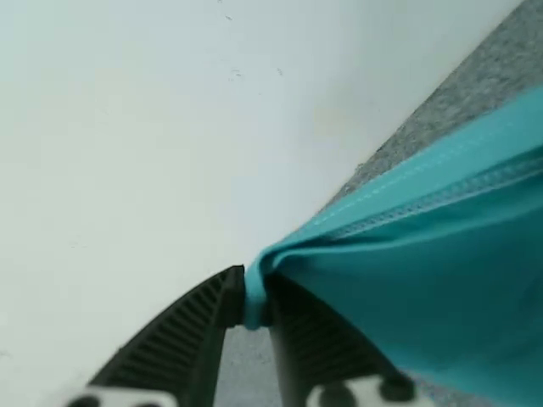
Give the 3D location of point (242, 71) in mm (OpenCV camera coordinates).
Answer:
(-21, -98, 283)

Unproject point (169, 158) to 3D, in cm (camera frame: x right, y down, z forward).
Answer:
(-7.9, -3.6, 30.2)

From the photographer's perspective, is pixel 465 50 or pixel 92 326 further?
pixel 92 326

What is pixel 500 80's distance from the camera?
11.87 inches

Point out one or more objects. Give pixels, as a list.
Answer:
- teal shirt (441,281)

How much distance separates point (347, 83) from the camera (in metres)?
0.320

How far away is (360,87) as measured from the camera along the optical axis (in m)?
0.327

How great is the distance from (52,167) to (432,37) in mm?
315

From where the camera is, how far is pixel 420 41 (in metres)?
0.319

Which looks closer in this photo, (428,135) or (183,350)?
(183,350)

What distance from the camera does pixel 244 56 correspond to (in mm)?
277

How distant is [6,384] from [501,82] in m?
0.530

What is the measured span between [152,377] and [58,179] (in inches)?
9.55

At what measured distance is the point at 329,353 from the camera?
9.0cm

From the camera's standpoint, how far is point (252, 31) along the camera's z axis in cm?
26.9

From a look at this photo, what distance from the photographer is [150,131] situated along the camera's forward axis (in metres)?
0.284

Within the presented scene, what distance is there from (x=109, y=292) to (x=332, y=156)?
244mm
